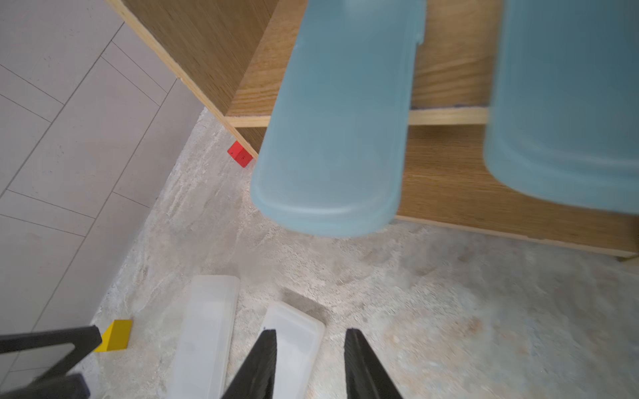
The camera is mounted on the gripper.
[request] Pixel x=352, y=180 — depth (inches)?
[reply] 3.9 inches.
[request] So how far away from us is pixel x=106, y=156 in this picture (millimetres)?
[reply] 482 millimetres from the camera.
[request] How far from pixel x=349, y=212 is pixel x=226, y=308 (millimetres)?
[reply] approx 277 millimetres
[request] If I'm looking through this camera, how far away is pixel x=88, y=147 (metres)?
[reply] Its depth is about 0.456 metres.
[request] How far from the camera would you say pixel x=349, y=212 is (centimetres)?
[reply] That's 9.4 centimetres.
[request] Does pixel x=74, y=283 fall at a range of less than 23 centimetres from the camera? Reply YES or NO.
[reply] NO
